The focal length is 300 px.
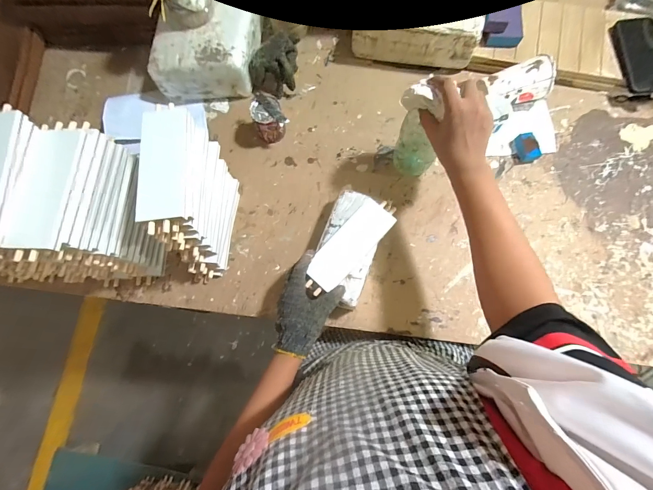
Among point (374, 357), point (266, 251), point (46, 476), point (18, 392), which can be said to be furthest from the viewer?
point (18, 392)

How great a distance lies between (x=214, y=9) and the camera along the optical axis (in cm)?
63.6

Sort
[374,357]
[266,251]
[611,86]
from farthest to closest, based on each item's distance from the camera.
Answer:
1. [611,86]
2. [266,251]
3. [374,357]

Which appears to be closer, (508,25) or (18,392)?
(508,25)

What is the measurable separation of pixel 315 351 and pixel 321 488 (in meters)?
0.42

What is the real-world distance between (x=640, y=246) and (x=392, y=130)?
53.8 cm

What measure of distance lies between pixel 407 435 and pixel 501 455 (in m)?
0.06

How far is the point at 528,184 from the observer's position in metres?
0.63

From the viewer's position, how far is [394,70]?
0.71 metres

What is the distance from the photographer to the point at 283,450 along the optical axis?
9.63 inches

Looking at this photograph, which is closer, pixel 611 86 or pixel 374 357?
pixel 374 357

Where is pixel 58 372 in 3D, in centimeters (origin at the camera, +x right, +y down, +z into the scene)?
(-127.2, 60.6, 143.7)

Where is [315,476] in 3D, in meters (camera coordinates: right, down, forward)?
(-0.008, 0.158, 0.207)

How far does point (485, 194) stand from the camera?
413 millimetres

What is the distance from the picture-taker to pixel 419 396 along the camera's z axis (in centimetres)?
25.2

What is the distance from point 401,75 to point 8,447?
2167 millimetres

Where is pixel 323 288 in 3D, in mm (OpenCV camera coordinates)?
(-5, 73, 506)

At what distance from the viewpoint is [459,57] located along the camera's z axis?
0.66 metres

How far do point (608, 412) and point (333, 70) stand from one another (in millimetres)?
751

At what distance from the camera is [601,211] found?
61.4 centimetres

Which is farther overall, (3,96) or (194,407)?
(194,407)

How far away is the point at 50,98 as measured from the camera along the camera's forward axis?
68.9 cm

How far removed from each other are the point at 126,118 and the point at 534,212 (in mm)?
877
